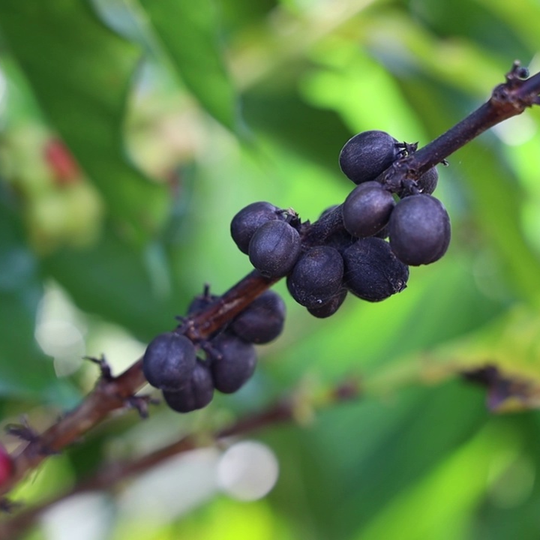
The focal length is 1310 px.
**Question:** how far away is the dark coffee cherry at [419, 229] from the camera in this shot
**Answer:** About 0.210 meters.

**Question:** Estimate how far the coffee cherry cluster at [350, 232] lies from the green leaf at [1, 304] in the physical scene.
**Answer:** About 0.160 meters.

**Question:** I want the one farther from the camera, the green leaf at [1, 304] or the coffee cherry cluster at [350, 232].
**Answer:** The green leaf.

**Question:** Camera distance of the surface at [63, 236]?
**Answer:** About 0.399 meters.

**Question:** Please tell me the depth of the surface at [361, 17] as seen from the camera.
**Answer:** About 0.443 meters.

